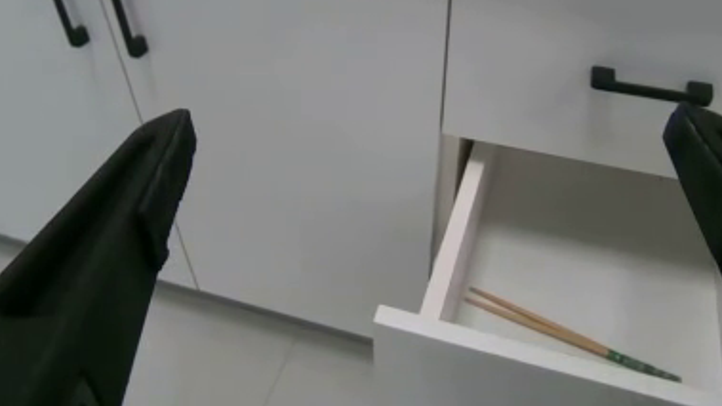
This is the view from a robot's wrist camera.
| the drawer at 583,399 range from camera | 46.4 centimetres |
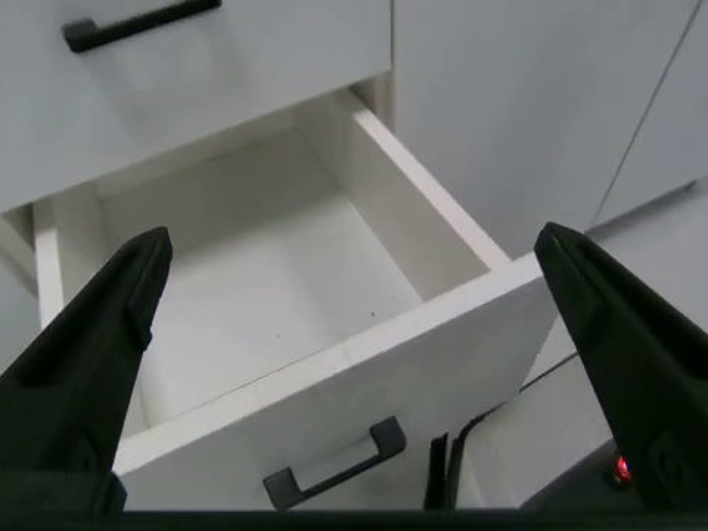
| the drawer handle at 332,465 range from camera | 36.4 centimetres |
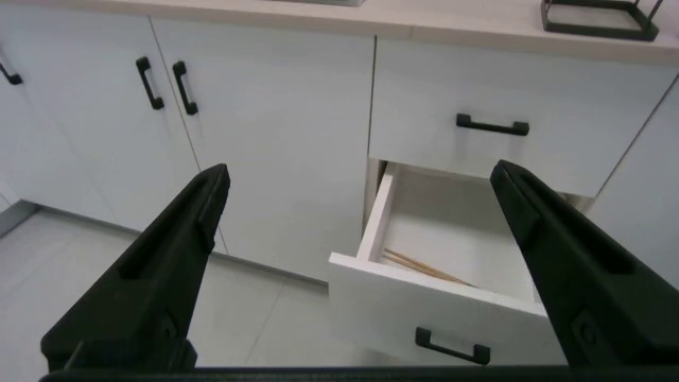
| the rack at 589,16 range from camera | 47.8 centimetres |
